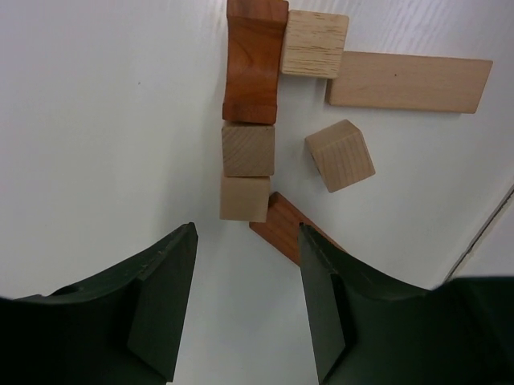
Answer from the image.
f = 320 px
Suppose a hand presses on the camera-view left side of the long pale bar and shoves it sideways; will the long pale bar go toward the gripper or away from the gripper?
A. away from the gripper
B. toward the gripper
A. away from the gripper
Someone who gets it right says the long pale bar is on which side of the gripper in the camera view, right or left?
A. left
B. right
B. right
